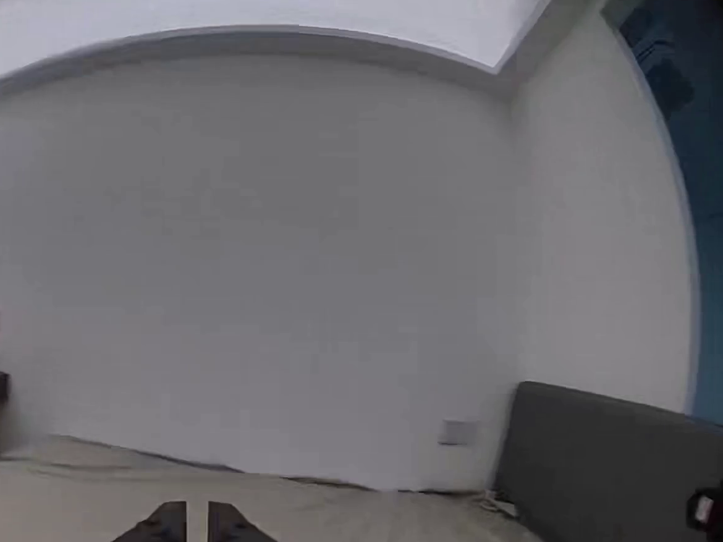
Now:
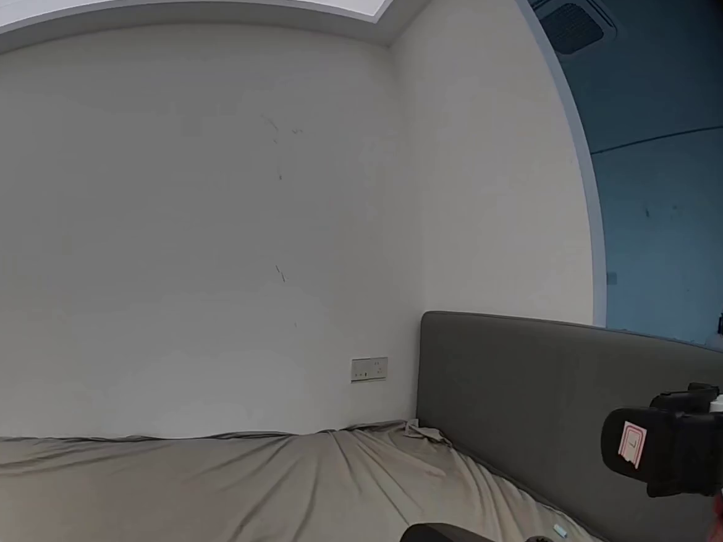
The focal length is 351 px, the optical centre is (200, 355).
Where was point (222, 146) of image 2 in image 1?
[340, 184]
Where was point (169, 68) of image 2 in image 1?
[292, 99]
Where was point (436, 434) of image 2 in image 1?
[512, 510]
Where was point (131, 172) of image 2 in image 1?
[248, 198]
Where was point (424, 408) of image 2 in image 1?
[504, 481]
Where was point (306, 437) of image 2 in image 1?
[383, 494]
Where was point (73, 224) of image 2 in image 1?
[184, 241]
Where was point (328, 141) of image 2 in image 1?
[443, 192]
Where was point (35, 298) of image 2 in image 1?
[135, 308]
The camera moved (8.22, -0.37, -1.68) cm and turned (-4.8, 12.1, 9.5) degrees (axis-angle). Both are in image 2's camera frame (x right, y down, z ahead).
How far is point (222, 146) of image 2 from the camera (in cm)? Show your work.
Same point in image 1: (340, 184)
Lens distortion: too large to triangulate
Depth ≈ 122.7 cm
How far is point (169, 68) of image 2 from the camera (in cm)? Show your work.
Same point in image 1: (292, 99)
Lens distortion: too large to triangulate
Depth ≈ 116.2 cm
